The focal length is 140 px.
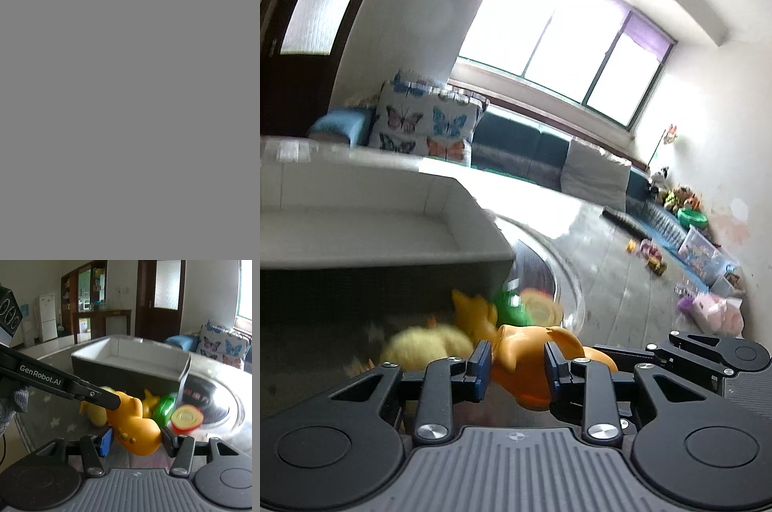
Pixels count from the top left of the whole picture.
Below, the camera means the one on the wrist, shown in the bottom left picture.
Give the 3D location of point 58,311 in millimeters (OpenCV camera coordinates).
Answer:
(-2178, -2381, 3749)

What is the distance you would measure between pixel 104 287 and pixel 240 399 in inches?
123.23

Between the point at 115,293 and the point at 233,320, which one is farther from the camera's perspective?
the point at 115,293

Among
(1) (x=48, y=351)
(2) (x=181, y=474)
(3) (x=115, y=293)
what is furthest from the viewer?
(1) (x=48, y=351)

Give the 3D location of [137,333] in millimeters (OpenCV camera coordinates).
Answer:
(198, -954, 2501)

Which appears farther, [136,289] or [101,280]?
[101,280]

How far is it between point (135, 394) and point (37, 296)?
4646 millimetres

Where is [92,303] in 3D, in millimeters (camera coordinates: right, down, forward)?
(-679, -1636, 2485)

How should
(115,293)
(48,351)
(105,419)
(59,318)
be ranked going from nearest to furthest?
(105,419) → (115,293) → (48,351) → (59,318)

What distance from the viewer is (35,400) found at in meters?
0.30

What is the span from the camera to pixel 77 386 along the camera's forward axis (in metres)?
0.11

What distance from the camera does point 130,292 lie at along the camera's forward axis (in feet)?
7.18

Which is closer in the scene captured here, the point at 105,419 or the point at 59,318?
the point at 105,419

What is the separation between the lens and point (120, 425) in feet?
0.44

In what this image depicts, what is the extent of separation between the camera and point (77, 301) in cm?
365.8

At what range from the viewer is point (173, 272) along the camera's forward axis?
5.824ft

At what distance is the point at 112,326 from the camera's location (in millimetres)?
2775

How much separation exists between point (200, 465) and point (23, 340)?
478.5cm

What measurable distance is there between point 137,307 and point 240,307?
183.9cm

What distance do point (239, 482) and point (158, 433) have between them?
0.288 feet

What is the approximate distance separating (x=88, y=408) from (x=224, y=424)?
0.27m

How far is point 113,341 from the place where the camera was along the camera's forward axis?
1.574 feet

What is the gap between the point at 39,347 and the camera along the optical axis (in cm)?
325.5
